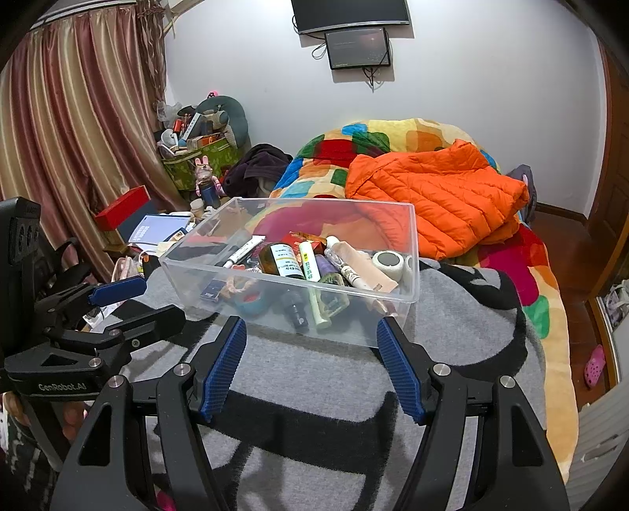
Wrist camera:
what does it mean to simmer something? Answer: cook it gently just below boiling
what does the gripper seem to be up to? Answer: probably picking or sorting small items from a container
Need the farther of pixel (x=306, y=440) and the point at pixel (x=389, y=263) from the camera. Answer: point at pixel (x=389, y=263)
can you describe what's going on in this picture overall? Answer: it's a lived-in bedroom seen from behind a pair of black gripper jaws with blue pads. a see-through container full of small items sits on a grey and black blanket, with colorful bedding behind it. there are striped curtains and a cluttered pile of things on the left, and a dark screen on the wall.
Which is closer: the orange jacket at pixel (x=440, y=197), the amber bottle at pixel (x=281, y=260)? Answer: amber bottle
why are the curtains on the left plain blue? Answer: they aren't plain blue, they're striped in reddish brown and beige tones.
